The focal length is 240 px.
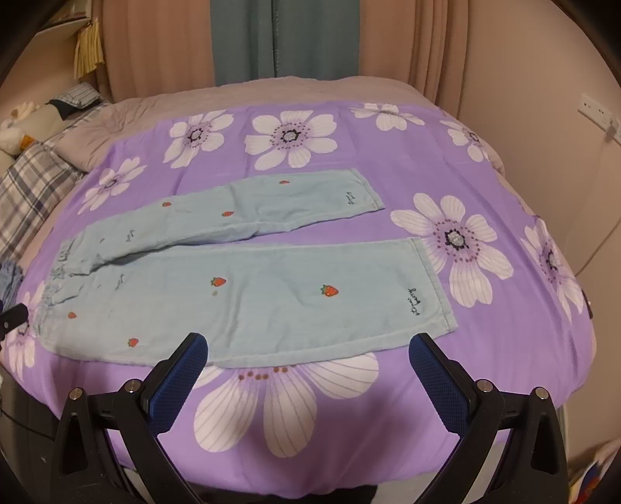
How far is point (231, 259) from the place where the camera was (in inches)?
11.76

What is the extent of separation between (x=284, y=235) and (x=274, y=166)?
208 millimetres

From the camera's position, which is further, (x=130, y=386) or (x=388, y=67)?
(x=388, y=67)

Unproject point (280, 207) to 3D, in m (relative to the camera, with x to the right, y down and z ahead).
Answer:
(-0.049, -0.087, 0.371)

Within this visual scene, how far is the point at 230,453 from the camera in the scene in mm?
158

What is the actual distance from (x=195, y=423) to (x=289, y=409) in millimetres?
94

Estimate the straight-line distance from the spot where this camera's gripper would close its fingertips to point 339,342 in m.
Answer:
0.110

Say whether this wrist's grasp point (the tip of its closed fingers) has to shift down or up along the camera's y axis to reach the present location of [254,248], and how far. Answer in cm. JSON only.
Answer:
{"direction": "up", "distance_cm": 5.5}

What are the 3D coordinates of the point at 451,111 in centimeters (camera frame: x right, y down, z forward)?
(78.7, -84.9, 98.8)

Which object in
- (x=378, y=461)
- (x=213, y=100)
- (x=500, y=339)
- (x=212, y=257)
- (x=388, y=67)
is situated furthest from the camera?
(x=388, y=67)

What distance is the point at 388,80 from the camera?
2.764 ft

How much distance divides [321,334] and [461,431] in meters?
0.184

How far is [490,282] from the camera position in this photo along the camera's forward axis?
0.872 ft

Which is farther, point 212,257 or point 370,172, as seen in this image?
point 370,172

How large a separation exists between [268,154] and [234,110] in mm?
242

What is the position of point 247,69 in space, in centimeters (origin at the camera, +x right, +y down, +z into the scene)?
(-33.1, -101.2, 92.9)

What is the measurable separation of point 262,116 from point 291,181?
26.7 centimetres

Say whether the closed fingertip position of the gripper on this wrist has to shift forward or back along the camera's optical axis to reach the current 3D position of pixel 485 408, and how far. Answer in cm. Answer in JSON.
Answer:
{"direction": "back", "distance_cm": 7.7}

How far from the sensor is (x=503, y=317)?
23.0 cm

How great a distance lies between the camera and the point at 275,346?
22.7cm

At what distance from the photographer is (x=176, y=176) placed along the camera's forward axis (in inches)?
18.54

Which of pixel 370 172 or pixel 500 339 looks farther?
pixel 370 172

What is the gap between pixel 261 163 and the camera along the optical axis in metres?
0.468

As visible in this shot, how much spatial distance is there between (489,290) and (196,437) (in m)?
0.380

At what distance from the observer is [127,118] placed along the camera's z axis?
715 mm

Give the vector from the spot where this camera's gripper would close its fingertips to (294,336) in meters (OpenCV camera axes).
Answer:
(-0.017, 0.037, 0.103)

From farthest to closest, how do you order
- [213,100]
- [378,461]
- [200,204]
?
[213,100]
[200,204]
[378,461]
